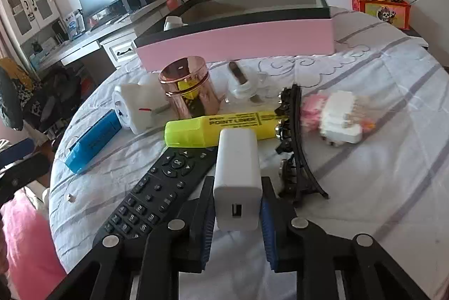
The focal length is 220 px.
Operator: By the rule that equal-sized things look smaller with distance, which of two equal-sized objects at these positions would seem largest, the white charger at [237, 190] or the pink-lidded jar? Answer in JSON.
Robot: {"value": "the white charger"}
Operator: Towing the white charger and the pink-lidded jar away from the lens together, is the pink-lidded jar the trailing one? Answer in JSON.
Robot: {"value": "no"}
Operator: In a coordinate system for this image where y increases upward, would the white charger get a lower y value than the pink-lidded jar? Answer in JSON.
Robot: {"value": "yes"}
